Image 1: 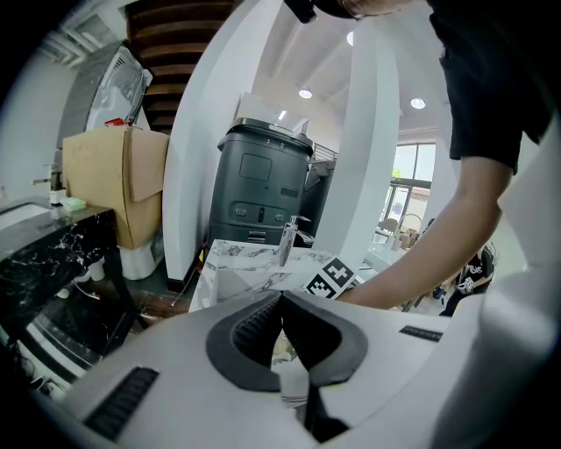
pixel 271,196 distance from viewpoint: 73 centimeters
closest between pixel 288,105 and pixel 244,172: pixel 244,172
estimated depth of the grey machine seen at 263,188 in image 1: 70 centimeters
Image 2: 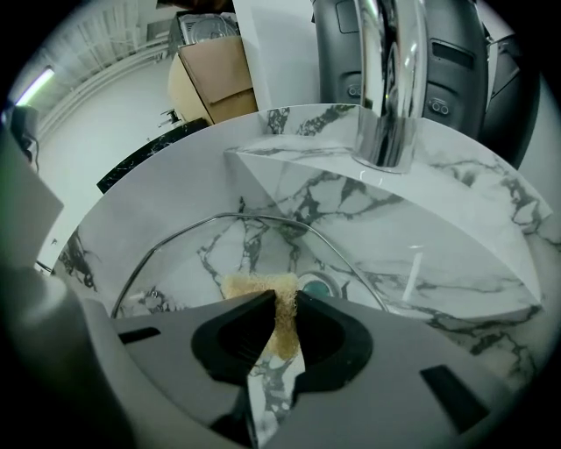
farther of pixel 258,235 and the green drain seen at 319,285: pixel 258,235
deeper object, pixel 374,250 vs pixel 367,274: pixel 367,274
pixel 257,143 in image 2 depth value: 17 centimeters
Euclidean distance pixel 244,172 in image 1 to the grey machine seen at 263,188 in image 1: 13 centimeters
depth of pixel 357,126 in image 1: 53 centimeters
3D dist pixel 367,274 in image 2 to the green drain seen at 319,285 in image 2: 6 centimeters
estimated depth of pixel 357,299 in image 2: 13 centimeters
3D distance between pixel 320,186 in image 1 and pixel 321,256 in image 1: 68 centimeters
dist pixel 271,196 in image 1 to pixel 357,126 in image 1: 60 centimeters
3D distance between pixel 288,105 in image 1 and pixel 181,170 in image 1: 570 centimeters
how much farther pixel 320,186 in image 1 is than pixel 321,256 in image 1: 49 centimeters
